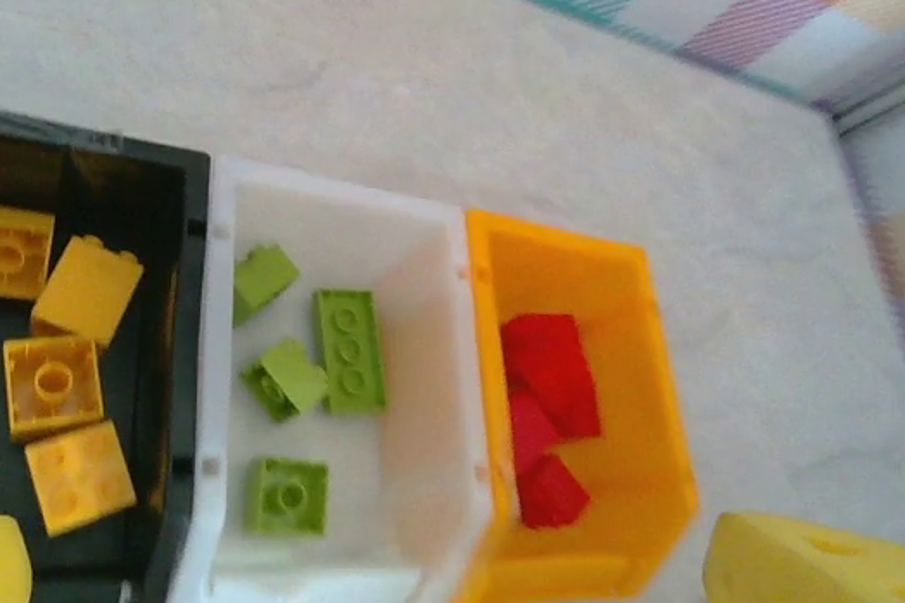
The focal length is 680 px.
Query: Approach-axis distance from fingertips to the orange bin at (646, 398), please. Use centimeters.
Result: 22.1 centimetres
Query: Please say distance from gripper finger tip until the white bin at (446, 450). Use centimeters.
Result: 20.6 centimetres
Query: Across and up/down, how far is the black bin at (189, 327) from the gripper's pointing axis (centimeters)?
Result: Left by 6.2 centimetres, then down by 4.6 centimetres
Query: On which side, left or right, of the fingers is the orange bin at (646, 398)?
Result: Right
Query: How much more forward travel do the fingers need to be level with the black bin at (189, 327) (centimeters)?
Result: 14.7 centimetres
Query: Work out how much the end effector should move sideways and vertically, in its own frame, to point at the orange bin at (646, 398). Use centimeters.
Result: Right by 14.8 centimetres, then down by 12.9 centimetres
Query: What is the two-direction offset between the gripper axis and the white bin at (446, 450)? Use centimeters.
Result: Right by 3.7 centimetres, then down by 11.7 centimetres
